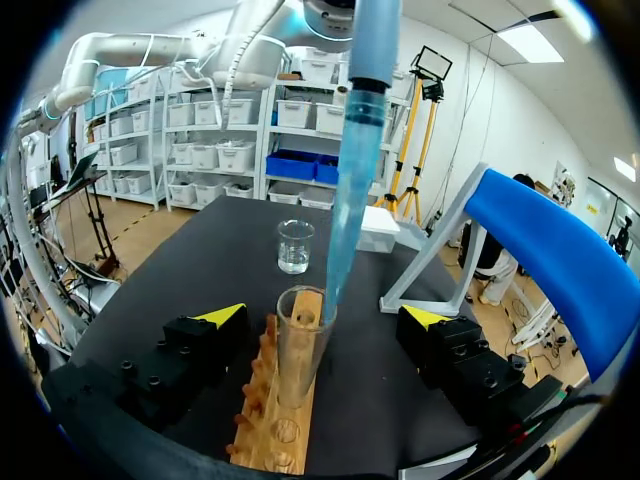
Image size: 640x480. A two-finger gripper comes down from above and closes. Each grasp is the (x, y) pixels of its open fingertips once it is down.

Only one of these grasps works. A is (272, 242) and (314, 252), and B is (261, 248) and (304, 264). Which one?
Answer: A

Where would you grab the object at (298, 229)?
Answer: [[271, 241], [317, 245]]

